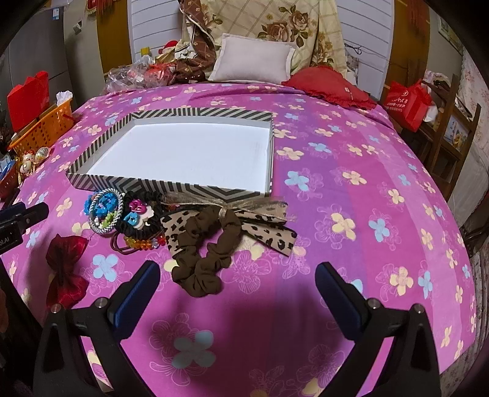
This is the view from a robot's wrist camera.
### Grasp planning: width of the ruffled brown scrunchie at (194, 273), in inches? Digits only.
2.1

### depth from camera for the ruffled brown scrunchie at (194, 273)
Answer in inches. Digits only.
5.9

